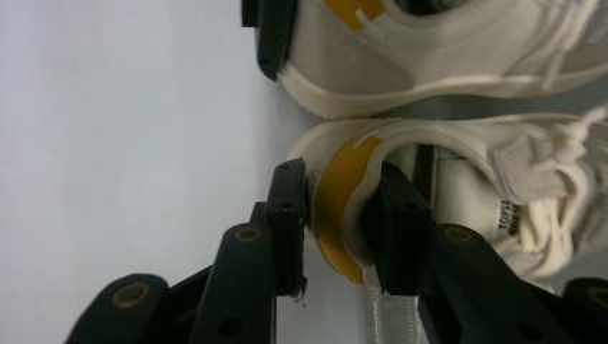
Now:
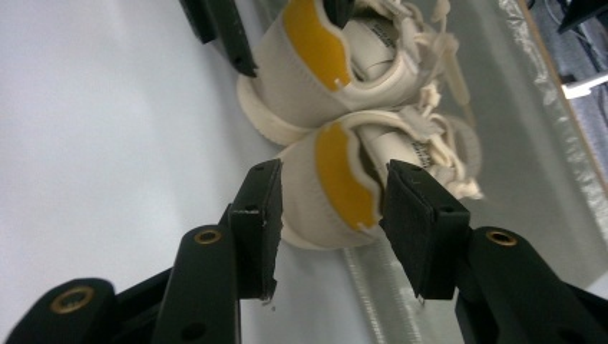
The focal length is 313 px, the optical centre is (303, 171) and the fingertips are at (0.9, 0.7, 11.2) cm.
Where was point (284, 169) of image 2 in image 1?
[308, 168]
